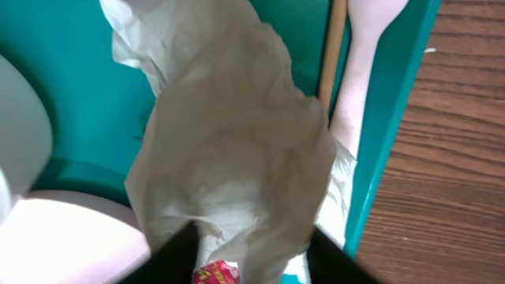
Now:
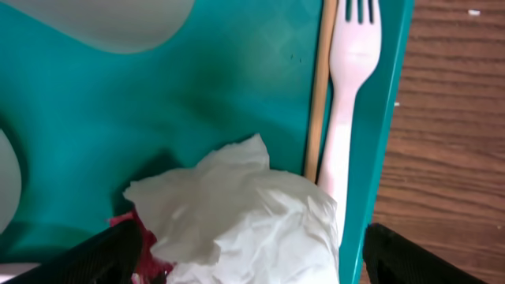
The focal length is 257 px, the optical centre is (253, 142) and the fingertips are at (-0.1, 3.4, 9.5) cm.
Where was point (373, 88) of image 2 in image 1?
[402, 28]
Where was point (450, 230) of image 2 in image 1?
[476, 192]
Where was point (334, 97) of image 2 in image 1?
[353, 39]
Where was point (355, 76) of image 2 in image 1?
[378, 15]
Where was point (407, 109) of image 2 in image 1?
[445, 55]
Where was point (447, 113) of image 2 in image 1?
[499, 62]
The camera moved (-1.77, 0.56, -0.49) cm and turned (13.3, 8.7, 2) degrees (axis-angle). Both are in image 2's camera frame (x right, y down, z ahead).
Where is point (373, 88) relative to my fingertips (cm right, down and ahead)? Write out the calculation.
Match in image 1: (402, 28)
Lens distortion: small
Without the rotation = (402, 28) rotated by (-13.3, -8.7, -2) degrees = (343, 95)
Shift in x = 343 - 373 = -30 px
Pixels from centre = 343 - 253 = 90 px
Depth = (focal length · move right - pixels from centre · move ahead) / shift = (257 · (-1.77) - 90 · (-0.49)) / (-30) = (-454.89 - (-44.1)) / (-30) = -410.79 / (-30) = 13.7 cm
Right of the camera = (x - centre x) · depth / focal length = (373 - 253) · 13.7 / 257 = 6.4 cm
Down from the camera = (y - centre y) · depth / focal length = (88 - 142) · 13.7 / 257 = -2.9 cm
From the fingertips = (right, down, depth) - fingertips = (6.4, -2.9, 13.7) - (-0.1, 3.4, 9.5) = (6.5, -6.3, 4.2) cm
Between the fingers? no
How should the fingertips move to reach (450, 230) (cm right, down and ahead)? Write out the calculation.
Match in image 1: (476, 192)
Lens distortion: small
Without the rotation = (476, 192) rotated by (-13.3, -8.7, -2) degrees = (429, 241)
Shift in x = 429 - 450 = -21 px
Pixels from centre = 429 - 253 = 176 px
Depth = (focal length · move right - pixels from centre · move ahead) / shift = (257 · (-1.77) - 176 · (-0.49)) / (-21) = (-454.89 - (-86.24)) / (-21) = -368.65 / (-21) = 17.6 cm
Right of the camera = (x - centre x) · depth / focal length = (450 - 253) · 17.6 / 257 = 13.5 cm
Down from the camera = (y - centre y) · depth / focal length = (230 - 142) · 17.6 / 257 = 6.0 cm
From the fingertips = (right, down, depth) - fingertips = (13.5, 6.0, 17.6) - (-0.1, 3.4, 9.5) = (13.6, 2.6, 8.1) cm
Between the fingers? no
